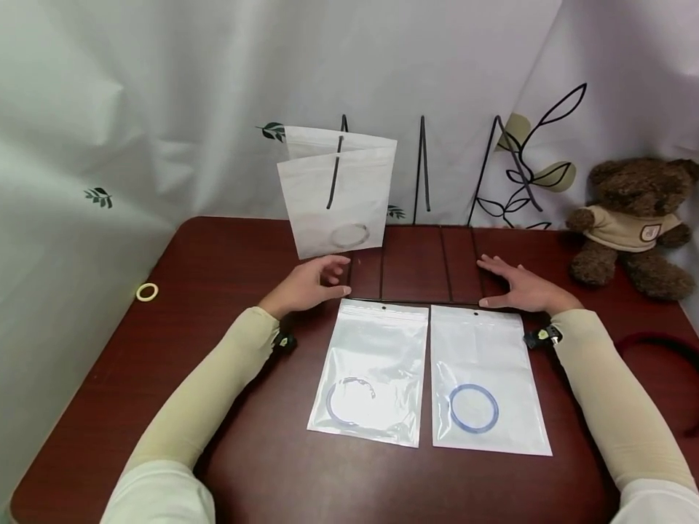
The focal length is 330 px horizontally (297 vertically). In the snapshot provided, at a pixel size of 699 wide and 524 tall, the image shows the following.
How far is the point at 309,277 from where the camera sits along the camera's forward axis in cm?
54.6

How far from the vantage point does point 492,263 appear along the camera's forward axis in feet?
2.024

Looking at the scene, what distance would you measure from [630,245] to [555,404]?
352 millimetres

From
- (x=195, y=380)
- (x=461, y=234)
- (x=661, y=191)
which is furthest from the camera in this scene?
(x=461, y=234)

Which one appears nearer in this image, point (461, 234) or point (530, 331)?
point (530, 331)

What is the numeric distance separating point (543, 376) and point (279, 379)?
415 mm

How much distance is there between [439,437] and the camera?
1.524 ft

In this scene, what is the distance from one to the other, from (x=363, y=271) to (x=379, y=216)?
14.3 cm

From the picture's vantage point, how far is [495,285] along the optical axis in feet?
2.026

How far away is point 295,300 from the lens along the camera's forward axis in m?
0.513

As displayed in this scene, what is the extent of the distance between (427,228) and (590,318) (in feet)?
1.200

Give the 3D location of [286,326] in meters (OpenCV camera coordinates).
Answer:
(-0.109, 0.124, 0.592)

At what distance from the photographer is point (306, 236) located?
0.576 m

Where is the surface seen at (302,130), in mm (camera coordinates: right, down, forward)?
(-67, -208, 485)

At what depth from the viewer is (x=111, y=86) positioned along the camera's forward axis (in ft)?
1.683

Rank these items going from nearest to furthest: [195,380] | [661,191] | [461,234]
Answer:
[195,380], [661,191], [461,234]

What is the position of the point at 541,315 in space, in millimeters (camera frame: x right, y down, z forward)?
(316, 98, 532)

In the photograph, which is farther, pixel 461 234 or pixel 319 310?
pixel 461 234

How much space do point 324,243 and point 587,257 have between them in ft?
1.564

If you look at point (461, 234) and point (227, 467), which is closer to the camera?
point (227, 467)

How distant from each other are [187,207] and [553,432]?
804mm

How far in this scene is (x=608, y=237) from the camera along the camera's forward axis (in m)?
0.597

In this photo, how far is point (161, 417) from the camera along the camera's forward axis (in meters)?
0.434
